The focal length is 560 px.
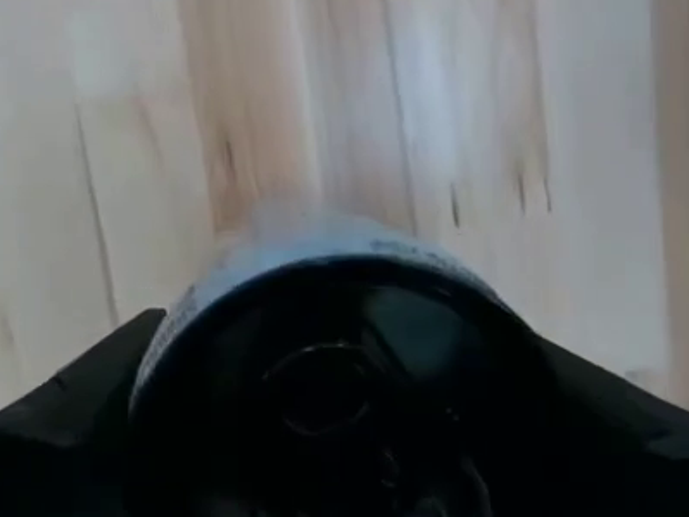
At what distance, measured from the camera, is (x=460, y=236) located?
0.739 feet

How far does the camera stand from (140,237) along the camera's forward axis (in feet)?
0.688

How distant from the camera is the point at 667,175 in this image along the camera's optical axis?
232 millimetres

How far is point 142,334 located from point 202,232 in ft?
0.416

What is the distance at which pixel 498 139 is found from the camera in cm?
22.1

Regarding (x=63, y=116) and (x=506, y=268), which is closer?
(x=63, y=116)

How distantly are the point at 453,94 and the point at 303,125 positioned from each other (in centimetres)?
5.8

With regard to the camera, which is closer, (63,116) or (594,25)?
(63,116)

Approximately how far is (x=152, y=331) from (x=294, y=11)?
153 millimetres

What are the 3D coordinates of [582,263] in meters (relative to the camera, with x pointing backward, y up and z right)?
(-0.233, -0.002, 0.093)

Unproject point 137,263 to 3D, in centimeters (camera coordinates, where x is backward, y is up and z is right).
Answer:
(-21.1, -0.2, -8.2)

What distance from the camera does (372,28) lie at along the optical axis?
20.8 cm

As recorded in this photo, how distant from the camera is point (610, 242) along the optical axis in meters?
0.234

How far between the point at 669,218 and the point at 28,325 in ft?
0.842

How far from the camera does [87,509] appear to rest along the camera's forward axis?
6.3 centimetres

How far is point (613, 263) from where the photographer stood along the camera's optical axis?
9.25 inches

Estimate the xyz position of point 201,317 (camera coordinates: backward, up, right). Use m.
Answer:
(-0.073, -0.008, -0.019)

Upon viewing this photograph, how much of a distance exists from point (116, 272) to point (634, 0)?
0.728 ft

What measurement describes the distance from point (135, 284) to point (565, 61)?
18.5 cm

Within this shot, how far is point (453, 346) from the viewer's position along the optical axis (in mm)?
79

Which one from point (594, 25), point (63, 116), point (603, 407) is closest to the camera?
point (603, 407)

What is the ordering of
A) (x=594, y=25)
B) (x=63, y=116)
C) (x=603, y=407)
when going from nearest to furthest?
(x=603, y=407) < (x=63, y=116) < (x=594, y=25)
